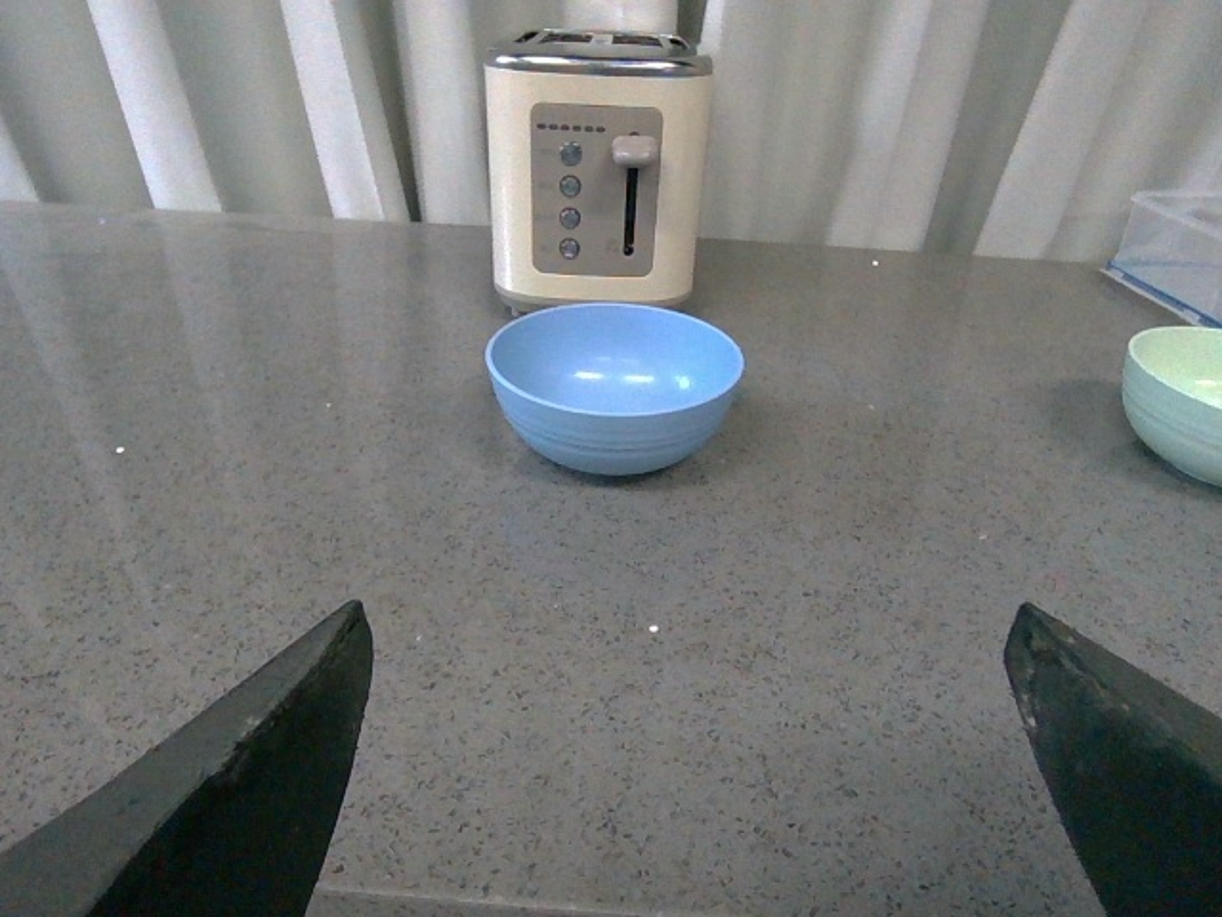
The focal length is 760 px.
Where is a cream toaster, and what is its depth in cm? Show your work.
Position in the image: (596, 113)
Endpoints: (489, 170), (703, 170)
Apparent size = 703 - 489 = 214 px
Actual size ≈ 14.5 cm
Depth = focal length * actual size / apparent size = 760 * 14.5 / 214 = 51.5 cm
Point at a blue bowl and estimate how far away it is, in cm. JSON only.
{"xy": [608, 386], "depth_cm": 46.5}
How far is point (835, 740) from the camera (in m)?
0.27
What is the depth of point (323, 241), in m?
0.73
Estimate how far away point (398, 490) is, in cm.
38.4
